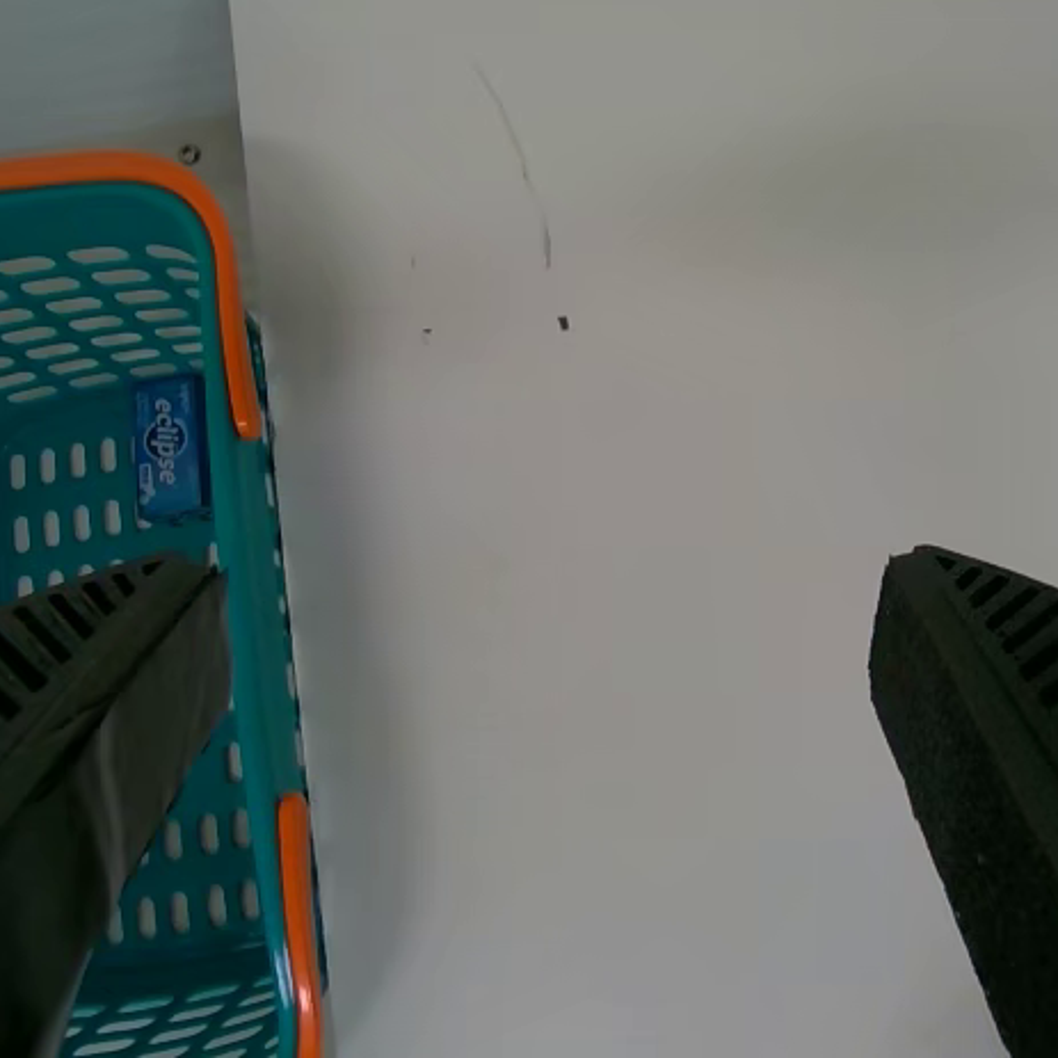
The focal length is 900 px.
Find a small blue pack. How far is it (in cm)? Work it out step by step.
Position in the image: (170, 446)
Edge pixels: (168, 381), (175, 520)
Apparent span = sqrt((175 - 168)^2 + (520 - 381)^2) = 139 px
Actual span: about 7.9 cm
Depth = focal length * actual span / apparent span = 900 * 7.9 / 139 = 51.2 cm
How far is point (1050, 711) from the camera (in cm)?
8.3
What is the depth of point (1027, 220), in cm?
38.6
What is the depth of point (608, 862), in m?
0.34
